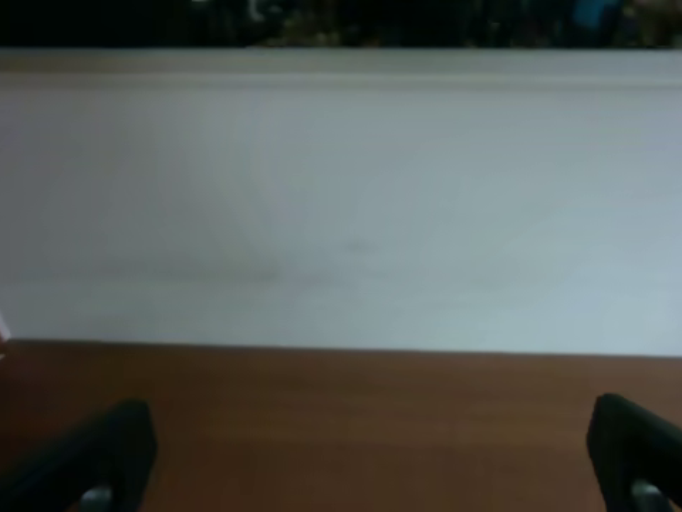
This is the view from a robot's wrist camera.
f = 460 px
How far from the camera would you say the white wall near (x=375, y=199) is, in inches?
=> roughly 21.5 inches
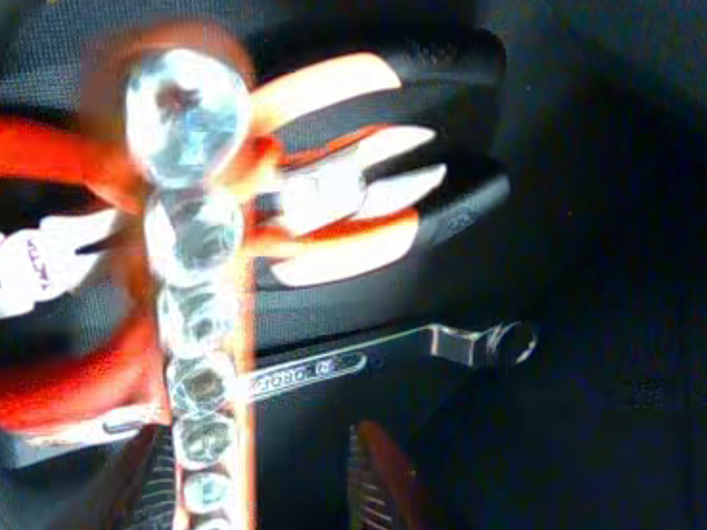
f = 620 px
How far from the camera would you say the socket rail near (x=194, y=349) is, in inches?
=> roughly 3.8 inches
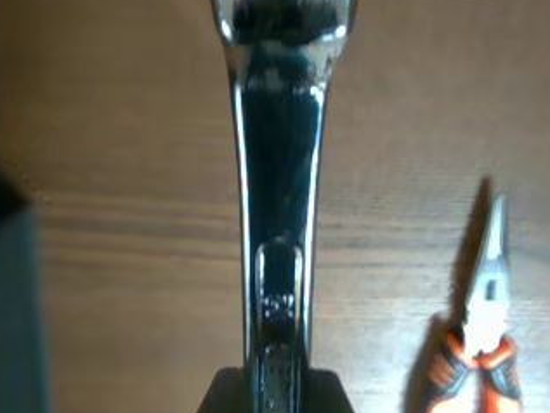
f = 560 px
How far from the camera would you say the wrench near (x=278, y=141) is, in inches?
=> roughly 2.9 inches
